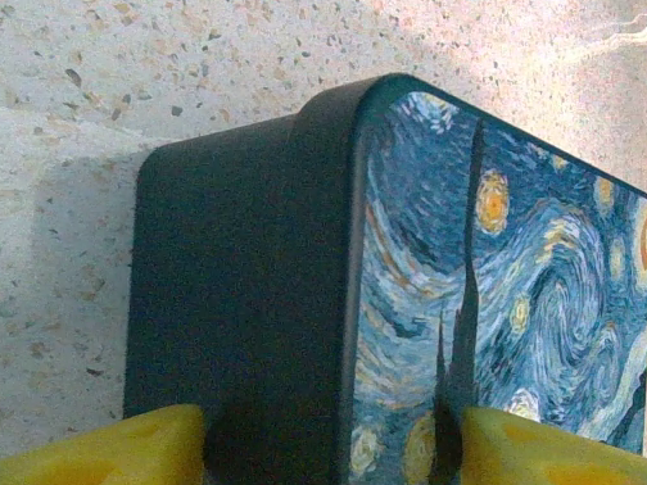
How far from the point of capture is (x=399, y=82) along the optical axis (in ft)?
0.250

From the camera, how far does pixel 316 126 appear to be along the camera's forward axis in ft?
0.247

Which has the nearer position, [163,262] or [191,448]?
[191,448]

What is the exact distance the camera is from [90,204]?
11.6 centimetres

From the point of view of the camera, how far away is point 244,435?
83 millimetres

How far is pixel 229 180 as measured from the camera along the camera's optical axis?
0.304 feet

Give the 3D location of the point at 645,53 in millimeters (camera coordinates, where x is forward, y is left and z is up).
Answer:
(456, -295, 173)

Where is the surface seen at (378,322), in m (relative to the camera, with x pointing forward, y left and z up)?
(0.073, -0.008, -0.012)

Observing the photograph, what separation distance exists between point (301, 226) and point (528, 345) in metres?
0.065

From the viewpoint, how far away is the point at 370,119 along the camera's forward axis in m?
0.071

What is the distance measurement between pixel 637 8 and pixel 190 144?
48.0 cm

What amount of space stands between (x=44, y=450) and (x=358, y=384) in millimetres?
47

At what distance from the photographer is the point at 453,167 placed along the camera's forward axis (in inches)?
3.37

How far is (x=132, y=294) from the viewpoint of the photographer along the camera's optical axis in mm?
119

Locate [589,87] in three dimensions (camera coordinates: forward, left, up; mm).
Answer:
(354, -189, 110)

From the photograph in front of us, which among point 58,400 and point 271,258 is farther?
point 58,400

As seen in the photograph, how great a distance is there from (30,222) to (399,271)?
0.082 m

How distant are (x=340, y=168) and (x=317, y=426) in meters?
0.036

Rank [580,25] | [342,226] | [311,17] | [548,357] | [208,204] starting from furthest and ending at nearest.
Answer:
[580,25] > [311,17] > [548,357] > [208,204] > [342,226]

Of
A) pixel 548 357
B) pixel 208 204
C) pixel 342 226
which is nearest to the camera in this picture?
pixel 342 226

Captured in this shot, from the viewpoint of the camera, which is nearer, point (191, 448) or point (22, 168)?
point (191, 448)

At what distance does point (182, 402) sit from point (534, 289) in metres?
0.079

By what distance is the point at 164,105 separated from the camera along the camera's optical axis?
0.129 meters
